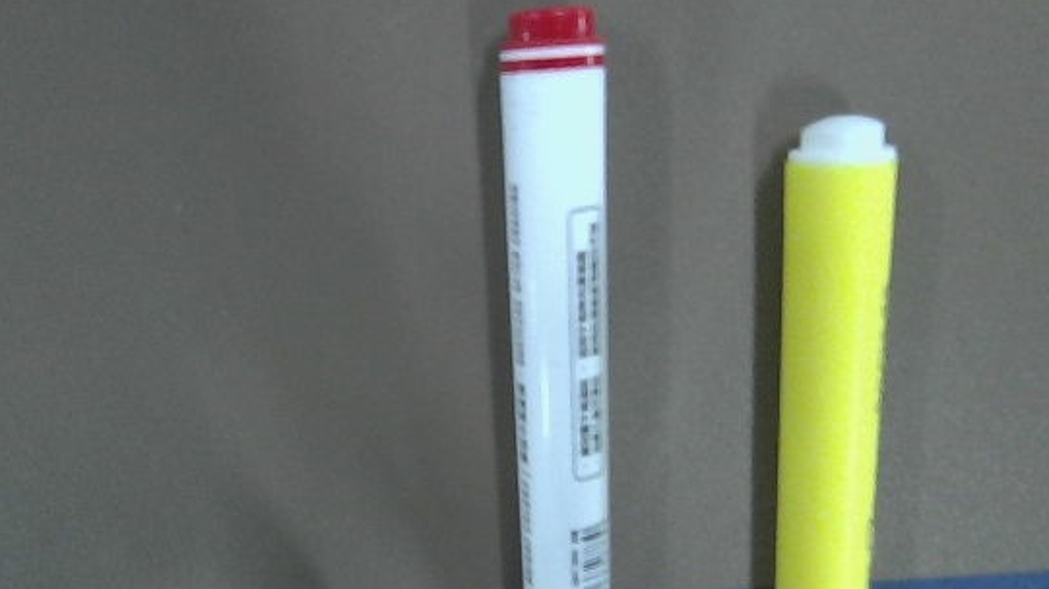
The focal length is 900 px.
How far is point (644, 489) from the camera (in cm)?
16.4
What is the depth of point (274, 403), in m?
0.163
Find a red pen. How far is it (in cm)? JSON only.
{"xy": [555, 394], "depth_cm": 14.5}
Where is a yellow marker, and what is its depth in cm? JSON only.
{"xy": [834, 433], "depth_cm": 14.6}
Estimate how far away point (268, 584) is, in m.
0.174
